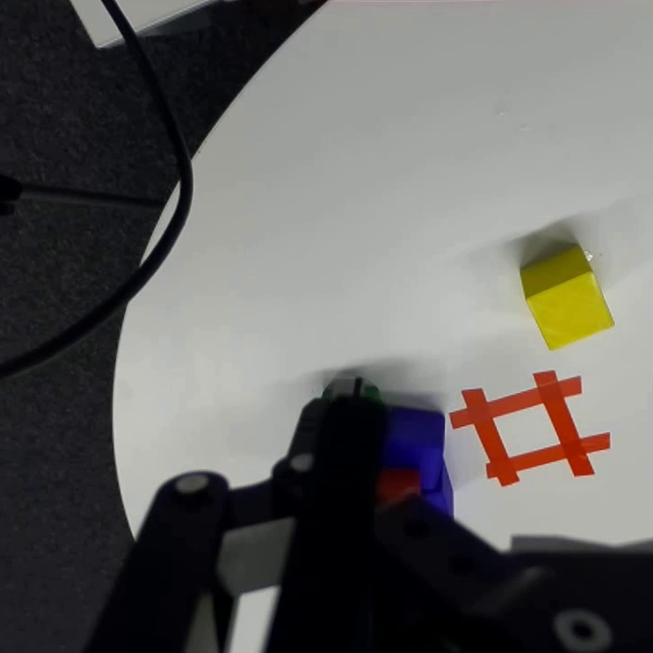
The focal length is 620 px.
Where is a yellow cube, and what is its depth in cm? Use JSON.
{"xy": [560, 288], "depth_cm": 43.4}
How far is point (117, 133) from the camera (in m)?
1.192
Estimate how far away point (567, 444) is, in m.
0.560
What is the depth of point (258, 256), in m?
0.492
